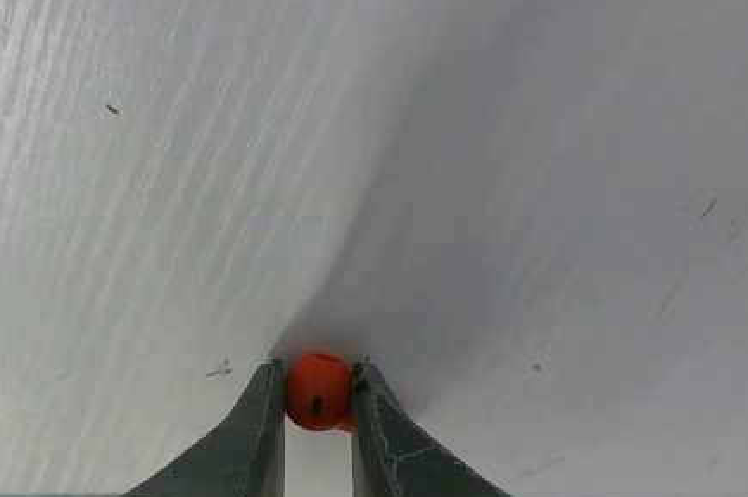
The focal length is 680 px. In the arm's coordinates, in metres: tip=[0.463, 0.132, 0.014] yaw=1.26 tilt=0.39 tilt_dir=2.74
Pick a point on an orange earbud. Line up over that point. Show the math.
Orange earbud: at (316, 385)
Spot straight below the gripper: (321, 376)
Offset right in the image ≈ -0.002 m
Offset up in the image ≈ 0.003 m
Image right, in the arm's axes = (cos(yaw), sin(yaw)) = (cos(1.26), sin(1.26)) = (0.306, 0.952)
Image up, in the arm's axes = (-sin(yaw), cos(yaw)) = (-0.952, 0.306)
Move = offset right × image right + offset up × image up = -0.002 × (0.306, 0.952) + 0.003 × (-0.952, 0.306) = (-0.003, -0.001) m
Target = tip + move = (0.463, 0.132) + (-0.003, -0.001) = (0.460, 0.131) m
Length of the move = √((-0.003)² + (-0.001)²) = 0.003 m
Already lined up (within 0.02 m)? 0.003 < 0.02, so yes
